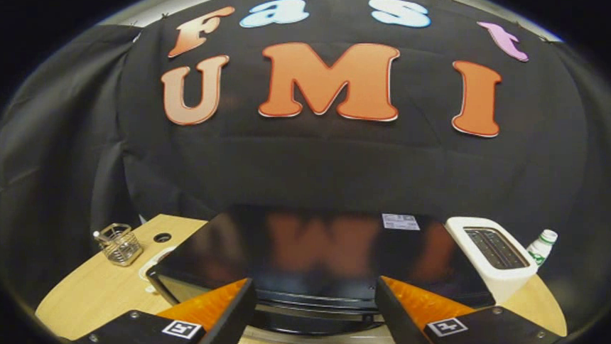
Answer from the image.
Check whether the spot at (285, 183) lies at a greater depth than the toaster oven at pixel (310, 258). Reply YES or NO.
YES
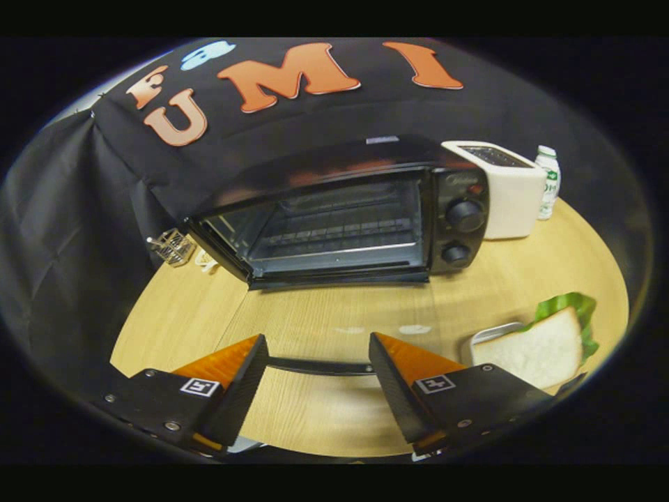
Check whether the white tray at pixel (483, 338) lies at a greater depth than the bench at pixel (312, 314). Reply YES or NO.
NO
